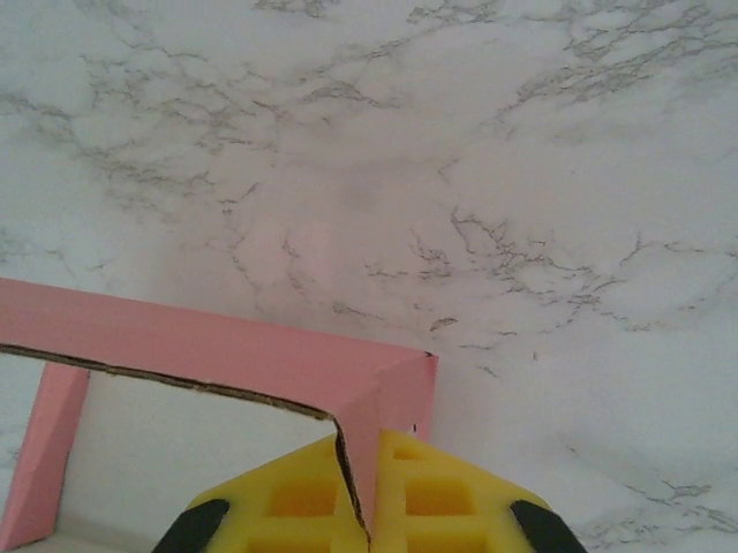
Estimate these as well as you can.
Q1. quick q: the spot at (x=208, y=510) under 3 cm from the cam?
A) No
B) Yes
A1. A

Q2. Let me know the depth of the spot at (x=486, y=327).
A) 12.0 cm
B) 23.6 cm
C) 6.1 cm
A2. B

Q3. Tell me the distance from the viewpoint to the spot at (x=526, y=441).
A) 74.4 cm
B) 12.0 cm
C) 22.0 cm
D) 40.4 cm
A3. C

